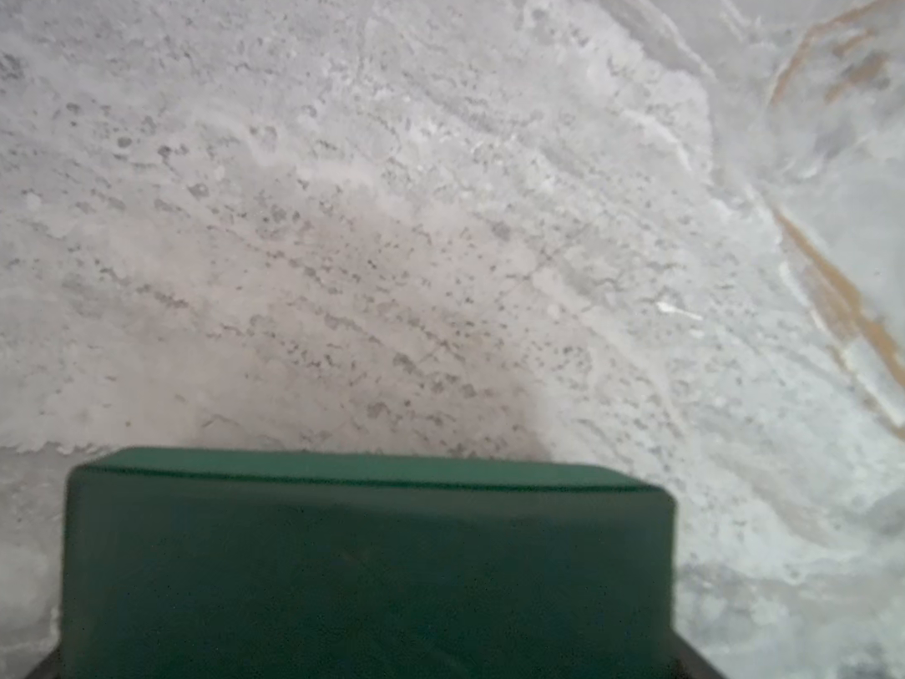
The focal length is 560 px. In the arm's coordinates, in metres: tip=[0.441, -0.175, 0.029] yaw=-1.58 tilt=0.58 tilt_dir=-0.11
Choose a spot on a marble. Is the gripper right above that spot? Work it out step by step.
Marble: at (648, 142)
Going straight down, the gripper lands at: (365, 610)
Error right in the image ≈ 0.059 m
Error up in the image ≈ 0.088 m
Image right, in the arm's axes = (cos(yaw), sin(yaw)) = (cos(-1.58), sin(-1.58)) = (-0.009, -1.000)
Image up, in the arm's axes = (-sin(yaw), cos(yaw)) = (1.000, -0.009)
Move = error right * image right + error up * image up = 0.059 * (-0.009, -1.000) + 0.088 * (1.000, -0.009) = (0.087, -0.060) m
Goal = tip + move = (0.441, -0.175) + (0.087, -0.060) = (0.528, -0.235) m
Length of the move = sqrt(0.087^2 + (-0.060)^2) = 0.106 m
Lined up (within 0.02 m)? 0.106 >= 0.02, so no
